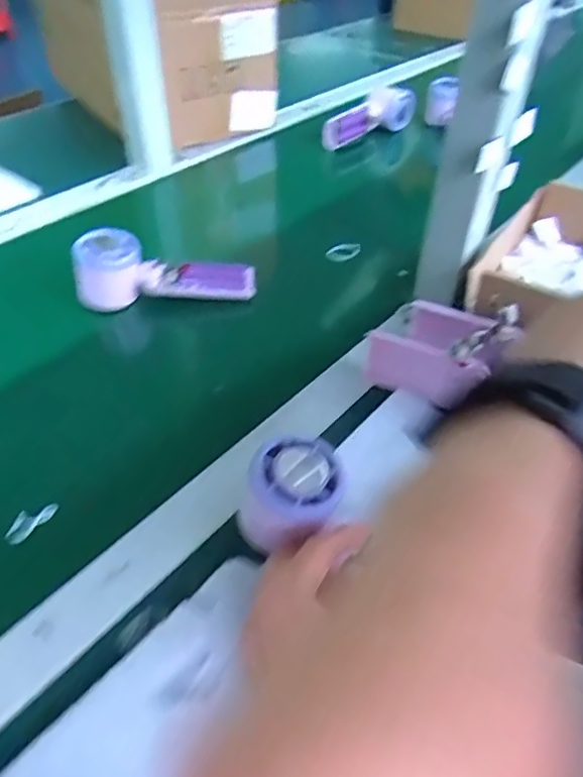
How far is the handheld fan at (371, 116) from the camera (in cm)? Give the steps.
Opposite edges: (322, 130), (416, 101)
Real span ≈ 14.8 cm
Span in pixels = √((416 − 322)² + (130 − 101)²) = 98 px
Focal length ≈ 560 px
Depth = focal length × real span ÷ span in pixels = 560 × 14.8 ÷ 98 = 84.6 cm
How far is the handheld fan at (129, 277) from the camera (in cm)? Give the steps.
Opposite edges: (74, 284), (254, 268)
Real span ≈ 17.5 cm
Span in pixels = √((254 − 74)² + (284 − 268)²) = 181 px
Depth = focal length × real span ÷ span in pixels = 560 × 17.5 ÷ 181 = 54.1 cm
